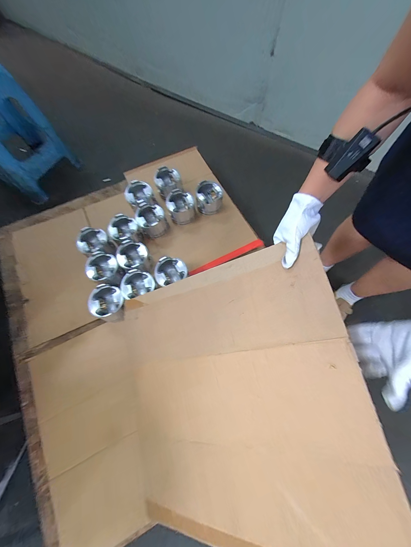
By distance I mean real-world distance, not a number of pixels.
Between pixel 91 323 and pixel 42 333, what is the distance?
168 millimetres

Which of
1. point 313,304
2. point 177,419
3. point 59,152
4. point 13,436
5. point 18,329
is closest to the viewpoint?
point 313,304

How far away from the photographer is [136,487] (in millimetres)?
578

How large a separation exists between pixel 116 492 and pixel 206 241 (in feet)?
2.785

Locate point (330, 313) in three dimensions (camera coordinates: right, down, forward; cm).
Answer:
(21.9, 7.0, 36.2)

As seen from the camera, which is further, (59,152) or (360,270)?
(59,152)

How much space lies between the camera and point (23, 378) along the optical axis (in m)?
0.692

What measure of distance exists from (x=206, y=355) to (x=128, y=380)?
13.66 inches

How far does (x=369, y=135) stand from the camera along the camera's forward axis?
0.295 meters

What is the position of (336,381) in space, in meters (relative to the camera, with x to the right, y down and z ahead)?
(0.222, 0.184, 0.352)

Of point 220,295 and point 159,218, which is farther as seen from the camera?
point 159,218

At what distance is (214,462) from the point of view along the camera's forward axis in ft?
1.502

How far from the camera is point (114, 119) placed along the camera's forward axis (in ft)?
3.193

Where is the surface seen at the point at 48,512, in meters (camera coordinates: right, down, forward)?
(-0.443, 0.674, 0.583)

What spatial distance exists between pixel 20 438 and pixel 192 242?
860 mm

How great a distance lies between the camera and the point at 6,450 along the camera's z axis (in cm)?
63.1

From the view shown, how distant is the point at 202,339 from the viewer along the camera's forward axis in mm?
497

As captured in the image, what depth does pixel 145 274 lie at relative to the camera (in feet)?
2.446

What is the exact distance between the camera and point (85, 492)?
23.13 inches

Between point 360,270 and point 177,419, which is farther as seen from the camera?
point 360,270

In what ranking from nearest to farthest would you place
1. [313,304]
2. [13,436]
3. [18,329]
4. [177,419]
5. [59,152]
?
[313,304], [177,419], [13,436], [18,329], [59,152]

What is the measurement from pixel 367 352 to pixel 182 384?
1.337 feet
